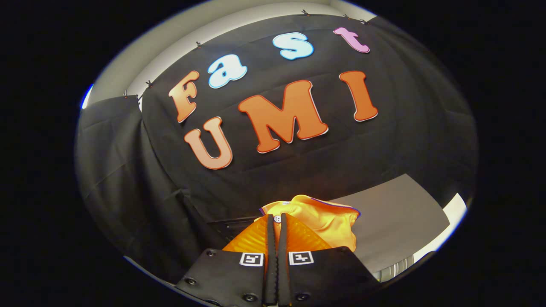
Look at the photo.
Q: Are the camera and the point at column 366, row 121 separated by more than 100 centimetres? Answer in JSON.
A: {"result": false}
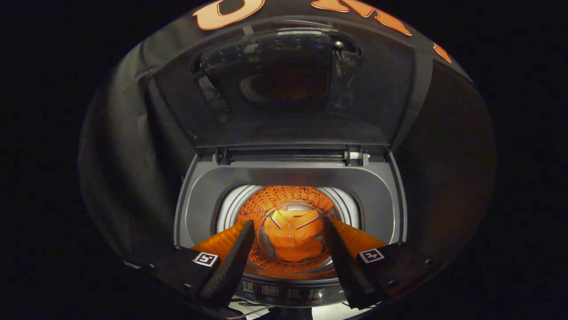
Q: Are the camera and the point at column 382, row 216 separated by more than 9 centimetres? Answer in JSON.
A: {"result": true}
